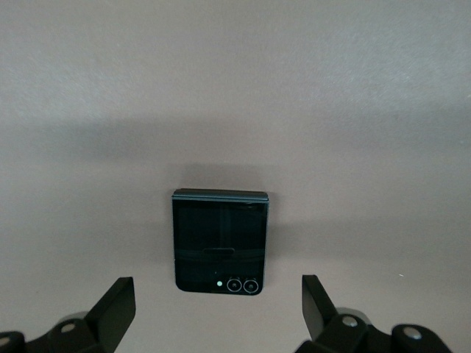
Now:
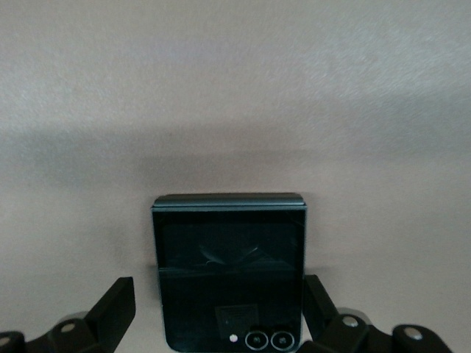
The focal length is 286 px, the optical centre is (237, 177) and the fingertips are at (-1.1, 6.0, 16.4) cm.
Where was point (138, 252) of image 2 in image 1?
[155, 217]
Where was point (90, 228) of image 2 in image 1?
[118, 198]
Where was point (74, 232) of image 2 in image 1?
[105, 202]
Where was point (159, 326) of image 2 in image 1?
[171, 274]
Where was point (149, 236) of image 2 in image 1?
[166, 210]
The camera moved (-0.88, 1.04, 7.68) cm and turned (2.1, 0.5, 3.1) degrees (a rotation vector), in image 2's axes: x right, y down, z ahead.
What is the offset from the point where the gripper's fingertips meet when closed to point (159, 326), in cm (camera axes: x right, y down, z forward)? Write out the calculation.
In image 1: (171, 274)
Lens distortion: small
With the camera's turn undone = (171, 274) rotated by (-2.1, -0.5, -3.1) degrees = (173, 290)
Disparity in y = 290 - 326 = -36 px
Pixels from centre = 290 - 177 = 113 px
Depth = (focal length * move down - pixels from centre * move ahead) / disparity = (286 * 1.04 - 113 * 7.68) / (-36) = (297.44 - 867.84) / (-36) = -570.4 / (-36) = 15.8 cm
Right of the camera = (x - centre x) * depth / focal length = (159 - 237) * 15.8 / 286 = -4.3 cm
Down from the camera = (y - centre y) * depth / focal length = (326 - 177) * 15.8 / 286 = 8.2 cm
Offset = (right, down, depth) - fingertips = (-4.3, 8.2, 15.8) - (-1.1, 6.0, 16.4) = (-3.2, 2.2, -0.6) cm
Between the fingers? no
